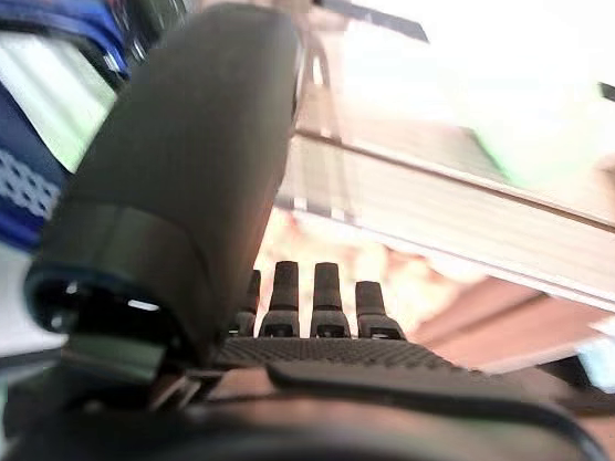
Q1. What distance separates pixel (x=392, y=257) from the camera (m)? Reply in plain English.
A1. Looks like 0.424 m.

Q2. What distance separates pixel (x=144, y=207) from the camera (m)? Reply in plain English.
A2. Looks like 0.051 m.

Q3. What distance separates pixel (x=93, y=16) from the camera (m)? Reply in plain English.
A3. Looks like 0.266 m.

Q4. What distance separates pixel (x=296, y=191) from the camera (m)? Reply in plain English.
A4. Looks like 0.244 m.

Q5. What distance separates pixel (x=362, y=211) from the camera (m)? Reply in plain English.
A5. Looks like 0.246 m.

Q6. What distance separates pixel (x=391, y=278) from the camera (m)? Reply in plain English.
A6. Looks like 0.440 m.

